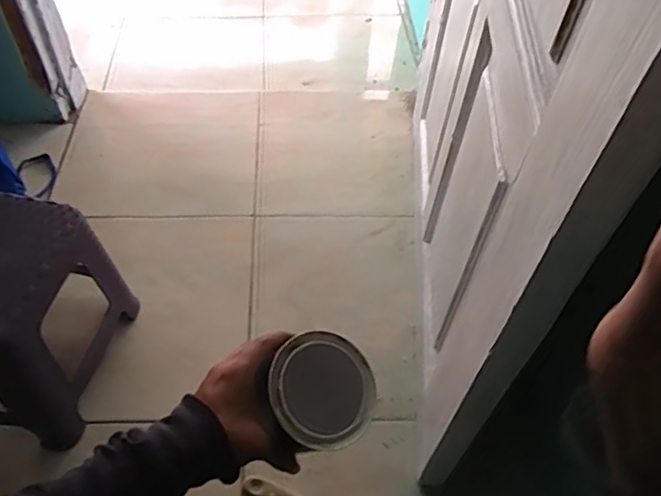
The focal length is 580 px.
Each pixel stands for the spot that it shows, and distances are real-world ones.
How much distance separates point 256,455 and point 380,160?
82.8 centimetres

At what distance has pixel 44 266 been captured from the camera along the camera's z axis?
0.710m

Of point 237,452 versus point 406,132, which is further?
point 406,132

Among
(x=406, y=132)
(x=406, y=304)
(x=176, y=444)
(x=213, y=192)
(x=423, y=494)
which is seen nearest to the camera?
(x=176, y=444)

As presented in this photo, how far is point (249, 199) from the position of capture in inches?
44.30

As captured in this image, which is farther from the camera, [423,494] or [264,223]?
[264,223]

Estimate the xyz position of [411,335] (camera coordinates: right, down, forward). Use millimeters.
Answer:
(130, 141, 949)

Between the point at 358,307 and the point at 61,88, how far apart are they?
82.8 cm

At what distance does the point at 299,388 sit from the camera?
30.81 inches

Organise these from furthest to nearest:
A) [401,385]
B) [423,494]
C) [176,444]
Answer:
[401,385], [423,494], [176,444]

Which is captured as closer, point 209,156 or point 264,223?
point 264,223

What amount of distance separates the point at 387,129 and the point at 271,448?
90.1cm

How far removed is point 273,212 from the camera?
110.0cm

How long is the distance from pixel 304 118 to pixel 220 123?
0.184m

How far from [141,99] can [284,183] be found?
1.477ft

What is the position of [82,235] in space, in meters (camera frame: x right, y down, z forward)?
(-0.335, -0.017, 0.765)

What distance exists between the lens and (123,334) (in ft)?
3.039

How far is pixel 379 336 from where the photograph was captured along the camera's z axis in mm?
929

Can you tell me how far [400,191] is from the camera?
115.0 centimetres

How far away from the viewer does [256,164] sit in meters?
1.190

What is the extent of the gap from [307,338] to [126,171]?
0.805 m

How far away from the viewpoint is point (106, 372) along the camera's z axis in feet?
2.973

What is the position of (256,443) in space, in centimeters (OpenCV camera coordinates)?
(-6.0, 15.9, 46.9)
